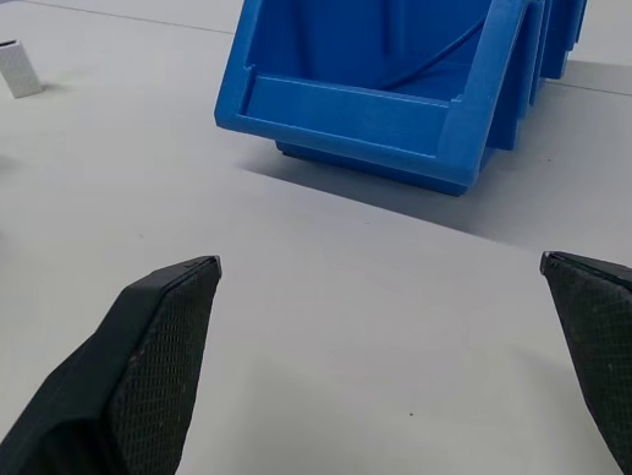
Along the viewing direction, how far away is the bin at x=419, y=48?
30.3cm.
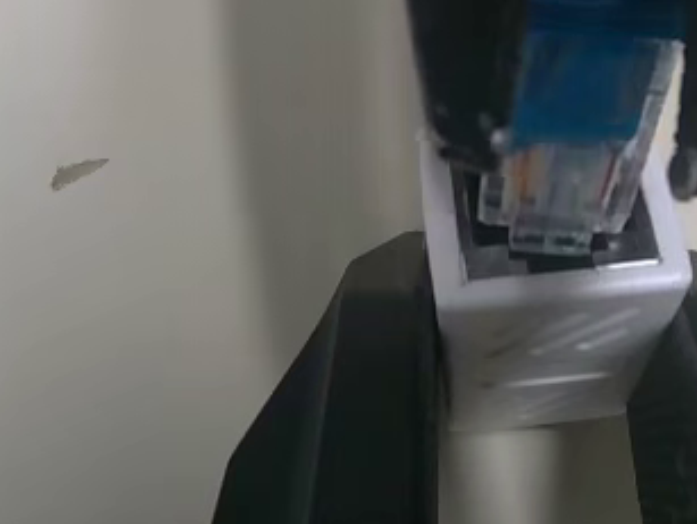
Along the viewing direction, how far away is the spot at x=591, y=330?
7.4cm.
